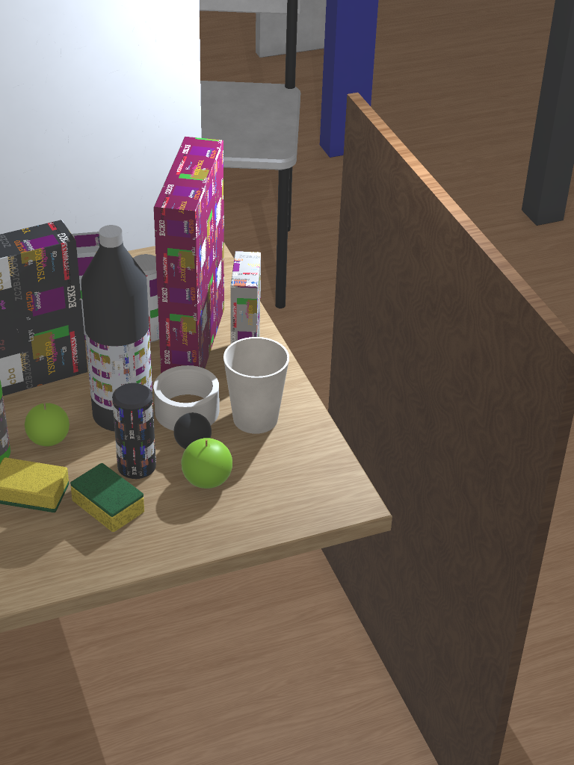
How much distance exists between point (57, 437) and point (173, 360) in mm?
217

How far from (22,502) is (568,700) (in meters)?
1.334

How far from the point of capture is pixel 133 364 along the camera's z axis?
183.3cm

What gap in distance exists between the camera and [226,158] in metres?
3.326

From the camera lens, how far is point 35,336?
1920mm

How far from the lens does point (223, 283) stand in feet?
6.870

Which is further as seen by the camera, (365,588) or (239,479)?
(365,588)

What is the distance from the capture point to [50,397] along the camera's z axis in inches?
77.05

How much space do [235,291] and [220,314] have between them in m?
0.206

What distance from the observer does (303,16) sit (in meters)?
4.745

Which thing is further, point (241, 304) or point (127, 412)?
point (241, 304)

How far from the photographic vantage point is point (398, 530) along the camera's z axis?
2.446 m

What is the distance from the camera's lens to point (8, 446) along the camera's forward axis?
1.849 metres

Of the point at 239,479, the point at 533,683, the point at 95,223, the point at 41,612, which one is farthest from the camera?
the point at 533,683

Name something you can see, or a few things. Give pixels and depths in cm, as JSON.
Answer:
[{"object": "sponge", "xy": [32, 484], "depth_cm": 177.0}, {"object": "box", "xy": [245, 296], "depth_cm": 190.3}]

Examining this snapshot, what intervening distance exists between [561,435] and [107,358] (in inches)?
24.60

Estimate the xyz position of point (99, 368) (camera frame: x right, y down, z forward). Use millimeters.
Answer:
(-258, -19, 1837)

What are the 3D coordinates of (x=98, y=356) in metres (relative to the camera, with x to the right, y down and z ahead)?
(-0.258, -0.035, 1.825)
